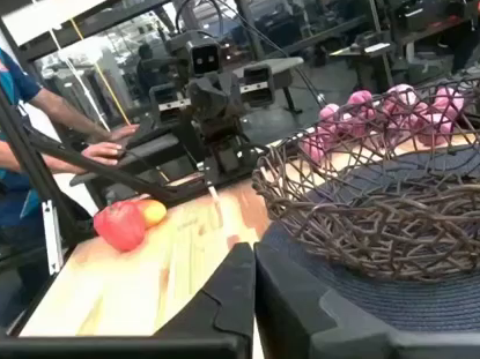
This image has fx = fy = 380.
[INFO] the red pepper grasp width (inches): 3.0
[INFO] estimated depth of the red pepper (inches): 24.8
